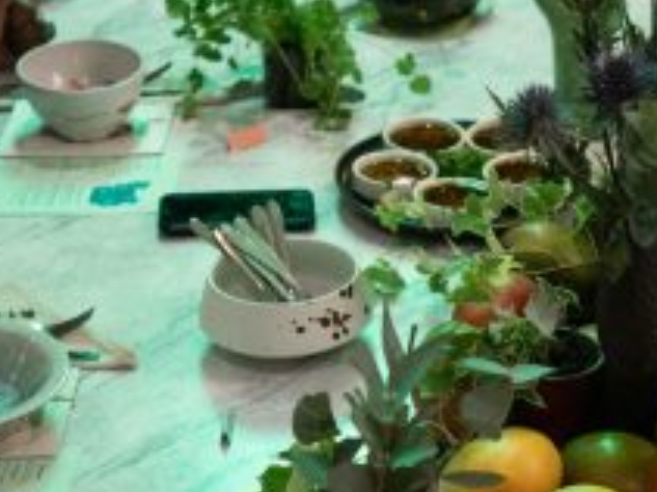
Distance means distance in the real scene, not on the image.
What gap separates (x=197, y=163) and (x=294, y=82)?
190 millimetres

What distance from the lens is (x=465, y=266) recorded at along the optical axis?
1806 millimetres

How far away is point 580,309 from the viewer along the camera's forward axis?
5.60 ft

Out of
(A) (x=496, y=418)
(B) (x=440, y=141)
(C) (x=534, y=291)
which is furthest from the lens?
(B) (x=440, y=141)

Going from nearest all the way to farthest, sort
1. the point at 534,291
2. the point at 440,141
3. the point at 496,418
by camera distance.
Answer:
the point at 496,418, the point at 534,291, the point at 440,141

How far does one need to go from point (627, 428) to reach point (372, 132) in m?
0.78

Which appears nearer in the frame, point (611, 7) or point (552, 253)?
point (611, 7)

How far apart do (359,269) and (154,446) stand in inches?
12.6

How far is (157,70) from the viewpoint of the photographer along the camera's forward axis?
2497 mm

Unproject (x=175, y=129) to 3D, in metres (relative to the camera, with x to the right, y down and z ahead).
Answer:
(-0.19, -0.14, 2.36)

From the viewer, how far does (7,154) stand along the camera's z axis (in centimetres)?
231

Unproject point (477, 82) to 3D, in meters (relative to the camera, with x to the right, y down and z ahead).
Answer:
(0.19, -0.21, 2.43)

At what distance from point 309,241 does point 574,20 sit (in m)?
0.48

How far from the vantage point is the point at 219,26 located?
238 cm

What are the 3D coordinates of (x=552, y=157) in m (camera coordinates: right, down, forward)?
(0.18, -0.07, 1.50)

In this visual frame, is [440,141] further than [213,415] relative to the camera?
Yes

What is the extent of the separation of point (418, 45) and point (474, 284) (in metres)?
0.93

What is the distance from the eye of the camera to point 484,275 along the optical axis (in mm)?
1699

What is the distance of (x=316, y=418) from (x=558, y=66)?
94cm

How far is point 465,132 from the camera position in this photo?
7.17 ft

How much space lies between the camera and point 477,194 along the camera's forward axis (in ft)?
6.48

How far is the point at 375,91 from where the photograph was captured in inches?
95.9

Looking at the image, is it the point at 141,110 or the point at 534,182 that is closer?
the point at 534,182
